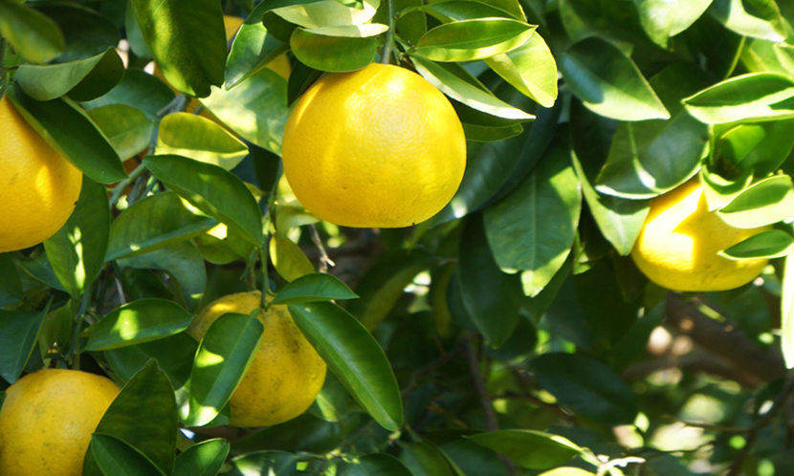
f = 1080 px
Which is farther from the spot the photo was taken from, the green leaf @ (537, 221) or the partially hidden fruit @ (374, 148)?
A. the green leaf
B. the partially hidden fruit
A

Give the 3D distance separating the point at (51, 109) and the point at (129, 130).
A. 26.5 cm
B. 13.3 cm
B

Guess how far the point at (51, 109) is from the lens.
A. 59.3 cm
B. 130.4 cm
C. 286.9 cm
A

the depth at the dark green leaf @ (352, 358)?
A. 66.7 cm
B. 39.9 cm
A

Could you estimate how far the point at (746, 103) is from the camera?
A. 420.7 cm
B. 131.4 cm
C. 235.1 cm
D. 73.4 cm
D

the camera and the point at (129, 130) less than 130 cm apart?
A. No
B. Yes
B

